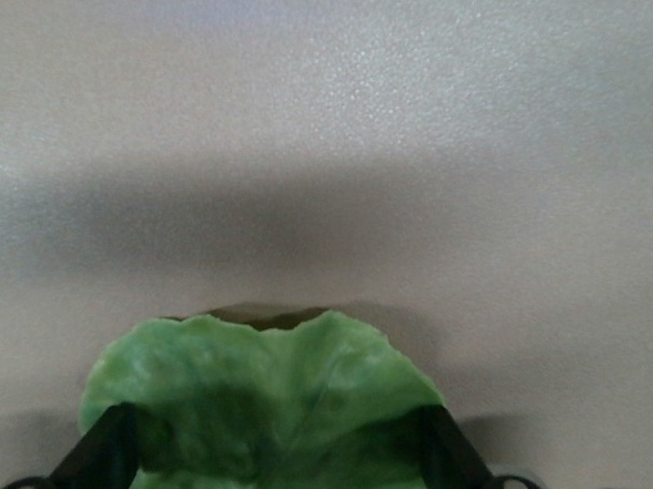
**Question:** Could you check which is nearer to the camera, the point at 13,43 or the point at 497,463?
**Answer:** point at 13,43

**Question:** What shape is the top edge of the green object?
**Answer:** It is wavy and uneven, with a dip near the middle between two rounded sides.

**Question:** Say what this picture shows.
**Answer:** The picture shows a green leafy item, likely lettuce, between two black gripper fingers in front of a plain greyish surface.

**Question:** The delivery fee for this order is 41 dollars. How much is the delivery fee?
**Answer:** The delivery fee is 41 dollars.

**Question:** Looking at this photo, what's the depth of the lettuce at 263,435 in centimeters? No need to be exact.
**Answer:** 14

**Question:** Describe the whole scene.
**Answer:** A green, leaf-like piece that looks like lettuce sits at the bottom of the view, with a black gripper finger on each side of it. Behind it is a plain greyish-beige surface with soft shadows and a shiny patch of light toward the top.

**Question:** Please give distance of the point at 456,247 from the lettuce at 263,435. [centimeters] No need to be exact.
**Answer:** 7

